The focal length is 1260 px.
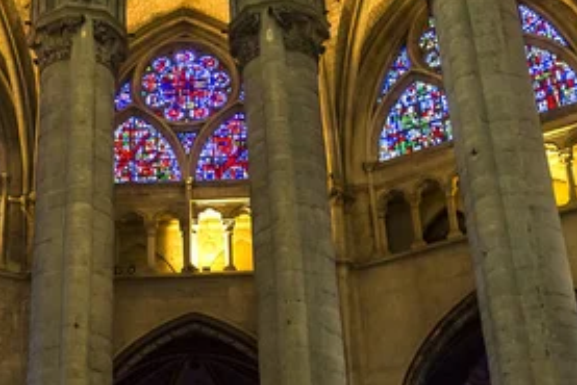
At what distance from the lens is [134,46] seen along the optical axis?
24.4m

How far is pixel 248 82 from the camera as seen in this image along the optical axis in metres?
15.9

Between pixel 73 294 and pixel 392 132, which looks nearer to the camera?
pixel 73 294

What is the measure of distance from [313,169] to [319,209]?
0.51 metres

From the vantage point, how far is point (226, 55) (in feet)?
81.0

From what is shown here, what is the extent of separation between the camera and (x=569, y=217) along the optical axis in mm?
20687

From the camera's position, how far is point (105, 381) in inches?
537

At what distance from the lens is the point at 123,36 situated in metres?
16.1

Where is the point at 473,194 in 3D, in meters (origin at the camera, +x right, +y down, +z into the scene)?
(1.94, 0.02, 13.38)

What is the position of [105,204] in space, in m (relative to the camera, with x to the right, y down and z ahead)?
(-2.16, 0.15, 14.73)

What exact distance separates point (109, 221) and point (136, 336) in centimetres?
683

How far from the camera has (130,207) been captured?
22.8 m

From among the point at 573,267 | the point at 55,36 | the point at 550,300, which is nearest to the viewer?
the point at 550,300

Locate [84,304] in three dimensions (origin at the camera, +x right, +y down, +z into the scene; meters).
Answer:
(-2.27, 1.25, 13.87)

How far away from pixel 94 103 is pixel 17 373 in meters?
6.93

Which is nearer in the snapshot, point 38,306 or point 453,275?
point 38,306

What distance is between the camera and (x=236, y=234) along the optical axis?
22837 millimetres

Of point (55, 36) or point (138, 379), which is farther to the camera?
point (138, 379)

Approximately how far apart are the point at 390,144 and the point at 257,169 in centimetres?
834

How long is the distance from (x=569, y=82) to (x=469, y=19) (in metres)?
8.63

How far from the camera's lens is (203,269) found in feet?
73.0

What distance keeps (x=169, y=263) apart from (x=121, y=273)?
98 centimetres

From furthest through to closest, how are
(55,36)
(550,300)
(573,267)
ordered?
(573,267) > (55,36) > (550,300)
